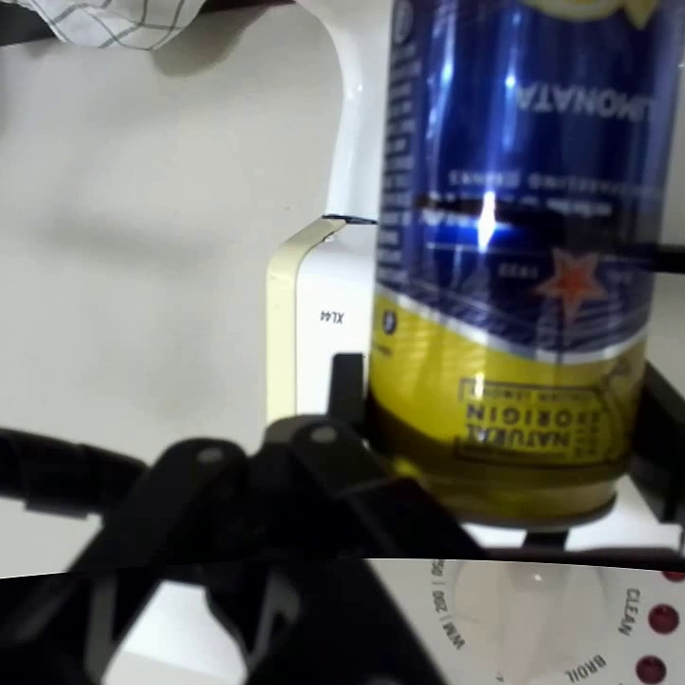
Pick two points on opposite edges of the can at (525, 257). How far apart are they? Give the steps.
Actual size ≈ 5.2 cm
Edge pixels: (376, 248), (650, 266)
Apparent size = √((650 - 376)² + (266 - 248)²) = 275 px
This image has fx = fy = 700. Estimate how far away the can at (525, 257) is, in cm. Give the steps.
Depth = focal length × actual size / apparent size = 700 × 5.2 / 275 = 13.2 cm
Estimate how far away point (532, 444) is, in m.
0.13
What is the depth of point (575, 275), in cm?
12.7
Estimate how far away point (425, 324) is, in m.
0.13
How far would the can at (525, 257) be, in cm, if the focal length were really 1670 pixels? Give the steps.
Depth = focal length × actual size / apparent size = 1670 × 5.2 / 275 = 31.6 cm
